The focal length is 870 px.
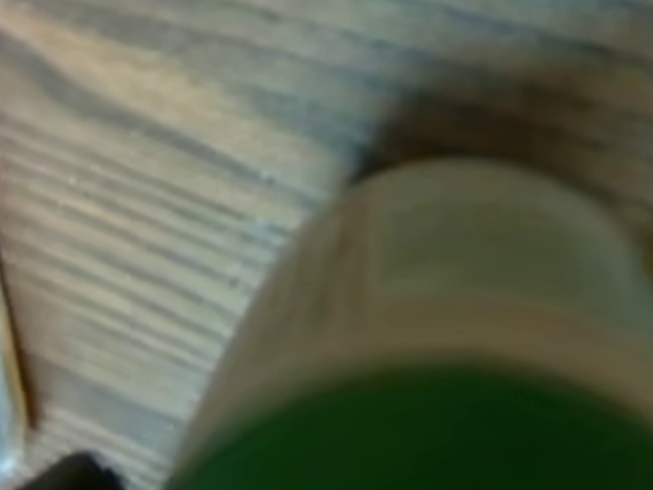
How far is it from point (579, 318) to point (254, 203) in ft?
0.27

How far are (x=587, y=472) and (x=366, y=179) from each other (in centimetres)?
8.5

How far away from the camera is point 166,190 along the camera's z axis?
0.540 ft

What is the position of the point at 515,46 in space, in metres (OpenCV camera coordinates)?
(0.030, -0.031, 0.132)

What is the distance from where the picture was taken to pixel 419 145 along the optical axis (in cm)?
14.4

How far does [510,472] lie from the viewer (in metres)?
0.07

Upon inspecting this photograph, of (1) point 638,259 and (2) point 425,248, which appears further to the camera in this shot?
(1) point 638,259

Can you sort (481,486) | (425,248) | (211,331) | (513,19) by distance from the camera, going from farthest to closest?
(211,331) > (513,19) > (425,248) > (481,486)

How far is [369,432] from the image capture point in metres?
0.07

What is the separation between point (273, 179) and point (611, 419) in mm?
92

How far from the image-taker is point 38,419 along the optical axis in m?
0.20

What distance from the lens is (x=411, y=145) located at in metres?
0.14

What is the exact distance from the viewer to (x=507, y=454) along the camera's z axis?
0.07 meters

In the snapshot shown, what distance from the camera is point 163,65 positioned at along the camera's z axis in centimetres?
15.5

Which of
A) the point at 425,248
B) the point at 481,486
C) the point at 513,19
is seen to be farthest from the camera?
the point at 513,19

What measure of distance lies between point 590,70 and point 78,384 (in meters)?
0.12

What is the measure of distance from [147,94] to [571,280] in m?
0.09

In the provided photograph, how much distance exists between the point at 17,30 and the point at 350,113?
0.06 m

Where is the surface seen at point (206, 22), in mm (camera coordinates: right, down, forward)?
(-20, -38, 148)

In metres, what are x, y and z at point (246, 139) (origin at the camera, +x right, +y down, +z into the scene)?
(-0.013, -0.019, 0.155)

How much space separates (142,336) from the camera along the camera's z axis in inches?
7.10

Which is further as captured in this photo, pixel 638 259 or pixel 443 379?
pixel 638 259

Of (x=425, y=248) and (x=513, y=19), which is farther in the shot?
(x=513, y=19)
